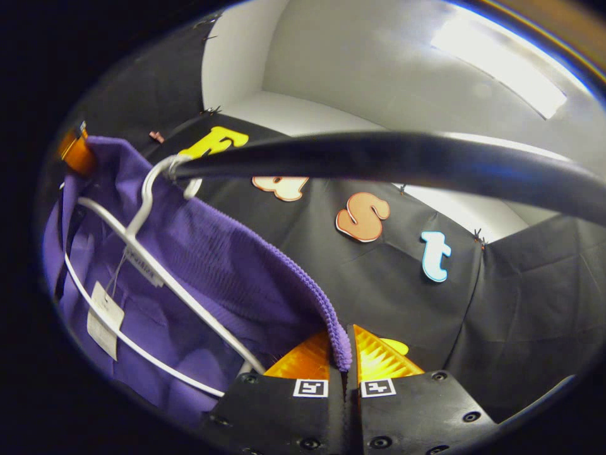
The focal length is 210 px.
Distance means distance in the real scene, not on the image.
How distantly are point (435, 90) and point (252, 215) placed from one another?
4.871ft

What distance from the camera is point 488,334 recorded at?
466 mm

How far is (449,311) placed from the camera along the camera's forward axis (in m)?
0.640

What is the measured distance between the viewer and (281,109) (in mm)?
1495

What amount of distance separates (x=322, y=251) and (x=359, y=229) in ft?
0.587

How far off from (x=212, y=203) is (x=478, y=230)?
1.413 meters

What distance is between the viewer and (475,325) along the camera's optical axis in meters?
0.565

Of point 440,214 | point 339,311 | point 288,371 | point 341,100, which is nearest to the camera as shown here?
point 288,371

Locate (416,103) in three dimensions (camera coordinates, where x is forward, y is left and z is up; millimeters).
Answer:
(1072, -776, 1071)

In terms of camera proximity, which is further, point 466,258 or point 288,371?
point 466,258

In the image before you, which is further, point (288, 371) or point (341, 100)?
point (341, 100)

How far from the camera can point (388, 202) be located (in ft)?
2.746

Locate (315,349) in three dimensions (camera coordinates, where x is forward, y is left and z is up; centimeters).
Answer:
(9.7, -0.4, -7.8)

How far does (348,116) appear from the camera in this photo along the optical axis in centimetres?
158.6

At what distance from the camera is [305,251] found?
681mm

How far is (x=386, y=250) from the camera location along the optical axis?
2.385 ft

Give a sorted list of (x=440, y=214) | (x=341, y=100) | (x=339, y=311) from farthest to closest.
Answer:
1. (x=341, y=100)
2. (x=440, y=214)
3. (x=339, y=311)

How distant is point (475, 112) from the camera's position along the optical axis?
80.6 cm

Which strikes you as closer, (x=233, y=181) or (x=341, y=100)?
(x=233, y=181)

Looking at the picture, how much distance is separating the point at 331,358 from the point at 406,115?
1.748 meters

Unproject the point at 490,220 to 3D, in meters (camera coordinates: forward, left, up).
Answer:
(1.208, -1.597, 0.080)

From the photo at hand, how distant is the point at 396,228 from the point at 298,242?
416mm

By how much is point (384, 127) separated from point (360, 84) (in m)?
0.488
